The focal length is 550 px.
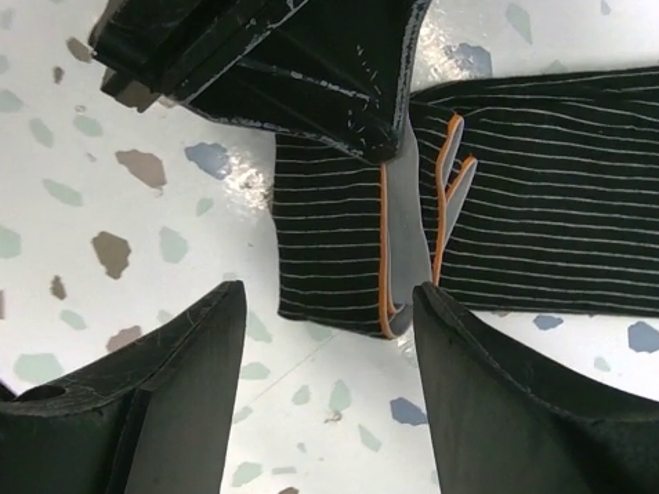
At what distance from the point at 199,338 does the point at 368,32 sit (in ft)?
0.272

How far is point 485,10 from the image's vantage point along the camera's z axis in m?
0.188

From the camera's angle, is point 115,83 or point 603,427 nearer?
point 603,427

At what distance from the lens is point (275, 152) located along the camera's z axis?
0.672 feet

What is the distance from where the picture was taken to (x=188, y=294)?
0.731 feet

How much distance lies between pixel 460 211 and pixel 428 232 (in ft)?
0.057

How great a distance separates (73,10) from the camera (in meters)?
0.192

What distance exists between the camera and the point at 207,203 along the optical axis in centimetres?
21.1

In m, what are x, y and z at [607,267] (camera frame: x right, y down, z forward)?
(0.105, 0.008, 0.204)

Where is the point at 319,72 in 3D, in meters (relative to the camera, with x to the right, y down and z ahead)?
(-0.002, -0.045, 0.138)

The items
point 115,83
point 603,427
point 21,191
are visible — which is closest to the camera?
point 603,427

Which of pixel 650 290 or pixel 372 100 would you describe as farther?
pixel 650 290

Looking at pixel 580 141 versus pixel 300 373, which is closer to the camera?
pixel 580 141

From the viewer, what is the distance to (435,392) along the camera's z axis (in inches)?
4.69

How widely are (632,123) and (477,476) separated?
157mm

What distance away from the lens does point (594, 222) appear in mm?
200

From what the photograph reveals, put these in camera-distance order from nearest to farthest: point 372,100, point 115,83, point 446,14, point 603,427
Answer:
point 603,427
point 115,83
point 372,100
point 446,14

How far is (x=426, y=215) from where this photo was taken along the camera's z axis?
191 millimetres

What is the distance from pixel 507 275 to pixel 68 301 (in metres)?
0.177

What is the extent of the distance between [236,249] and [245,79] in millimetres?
88

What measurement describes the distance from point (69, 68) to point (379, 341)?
0.160 m

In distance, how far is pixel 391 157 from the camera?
0.181 meters

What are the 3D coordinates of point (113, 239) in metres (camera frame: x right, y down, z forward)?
(-0.086, -0.003, 0.217)
